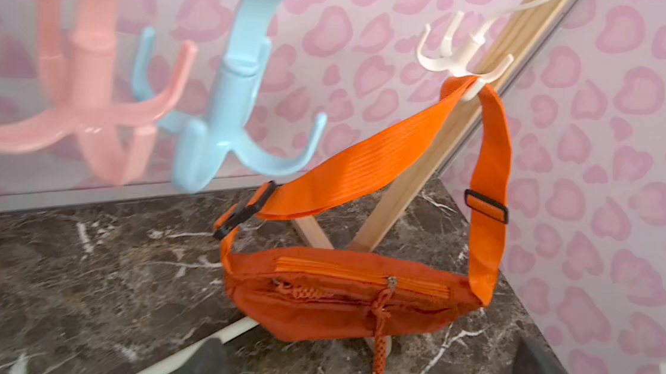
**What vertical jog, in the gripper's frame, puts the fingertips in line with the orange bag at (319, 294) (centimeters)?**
Down: 29.3 centimeters

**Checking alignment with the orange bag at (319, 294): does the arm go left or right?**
Left

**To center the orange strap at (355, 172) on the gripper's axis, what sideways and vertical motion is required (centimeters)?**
Left: 1.1 centimeters and down: 8.7 centimeters

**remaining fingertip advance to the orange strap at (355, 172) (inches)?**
About 8.4 inches

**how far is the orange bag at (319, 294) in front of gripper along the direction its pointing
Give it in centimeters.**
About 28.4 centimeters

